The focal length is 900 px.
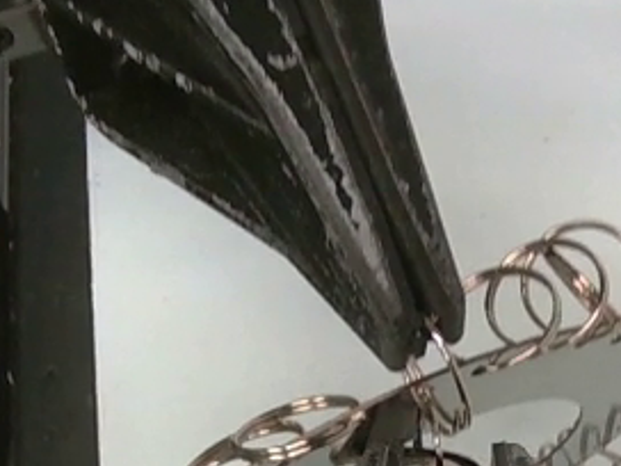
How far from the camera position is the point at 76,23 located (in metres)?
0.162

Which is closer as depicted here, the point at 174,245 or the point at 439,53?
the point at 174,245

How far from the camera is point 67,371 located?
1.266 feet

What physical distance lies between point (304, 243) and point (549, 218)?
0.280 metres

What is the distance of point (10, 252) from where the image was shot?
1.381ft

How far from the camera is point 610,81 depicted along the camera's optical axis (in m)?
0.455

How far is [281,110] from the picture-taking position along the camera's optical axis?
0.131 m

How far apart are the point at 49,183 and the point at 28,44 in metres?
0.271

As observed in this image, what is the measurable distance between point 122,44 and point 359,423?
0.237ft

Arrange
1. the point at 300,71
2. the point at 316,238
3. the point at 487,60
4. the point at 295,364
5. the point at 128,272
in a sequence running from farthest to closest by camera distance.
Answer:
the point at 487,60, the point at 128,272, the point at 295,364, the point at 316,238, the point at 300,71

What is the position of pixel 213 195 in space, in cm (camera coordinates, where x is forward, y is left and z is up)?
(16.5, 1.7, 0.6)

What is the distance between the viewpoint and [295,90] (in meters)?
0.130

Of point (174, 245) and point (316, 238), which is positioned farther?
point (174, 245)

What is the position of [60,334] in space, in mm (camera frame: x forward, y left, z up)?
(396, 105, -44)

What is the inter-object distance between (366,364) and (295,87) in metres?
0.258

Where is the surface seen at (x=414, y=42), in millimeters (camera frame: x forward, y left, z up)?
(472, -54, 97)

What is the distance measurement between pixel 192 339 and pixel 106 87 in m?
0.223

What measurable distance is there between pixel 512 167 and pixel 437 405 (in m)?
0.300

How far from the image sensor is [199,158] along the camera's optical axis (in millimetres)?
170

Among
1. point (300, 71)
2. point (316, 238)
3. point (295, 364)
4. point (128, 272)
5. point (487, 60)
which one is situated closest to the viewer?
point (300, 71)

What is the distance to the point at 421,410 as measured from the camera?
0.142 meters

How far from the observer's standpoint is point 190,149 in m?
0.171

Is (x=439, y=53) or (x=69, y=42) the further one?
(x=439, y=53)
